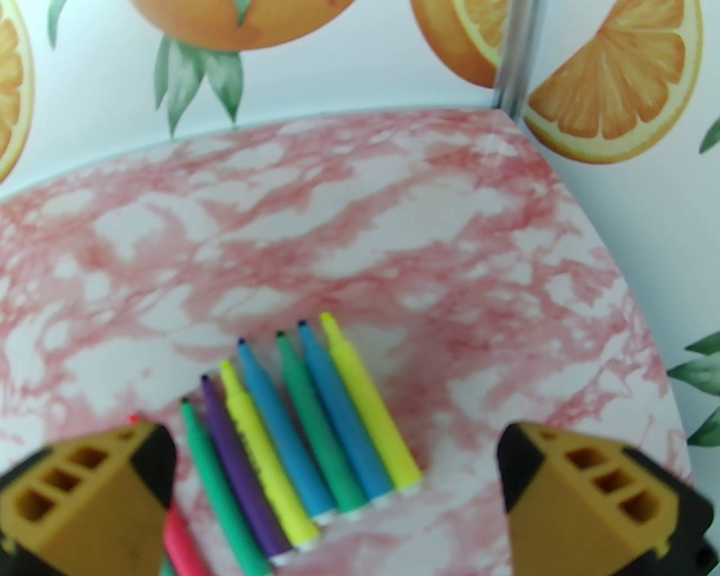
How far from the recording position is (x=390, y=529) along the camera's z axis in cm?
16.3

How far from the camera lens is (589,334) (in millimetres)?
225

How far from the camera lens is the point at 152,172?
13.48 inches

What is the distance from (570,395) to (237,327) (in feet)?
0.744

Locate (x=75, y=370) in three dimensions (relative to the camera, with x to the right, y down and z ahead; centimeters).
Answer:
(-19.3, 7.3, 21.6)

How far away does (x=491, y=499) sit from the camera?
0.551 feet

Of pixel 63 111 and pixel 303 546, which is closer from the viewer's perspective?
pixel 303 546

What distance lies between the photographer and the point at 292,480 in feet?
0.558

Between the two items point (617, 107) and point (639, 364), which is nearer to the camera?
point (639, 364)

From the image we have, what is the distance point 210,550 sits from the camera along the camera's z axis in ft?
0.503

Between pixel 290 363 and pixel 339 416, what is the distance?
42 mm

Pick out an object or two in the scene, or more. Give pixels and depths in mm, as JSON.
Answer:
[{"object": "pens", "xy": [319, 428], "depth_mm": 185}]

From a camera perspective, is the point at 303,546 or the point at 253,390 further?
the point at 253,390

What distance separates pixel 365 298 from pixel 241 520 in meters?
0.160

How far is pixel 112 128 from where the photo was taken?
371mm

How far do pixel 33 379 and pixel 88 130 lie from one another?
1.023ft

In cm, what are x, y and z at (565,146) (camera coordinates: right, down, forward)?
(25.9, -14.3, 34.8)

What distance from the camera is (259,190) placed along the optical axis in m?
0.315
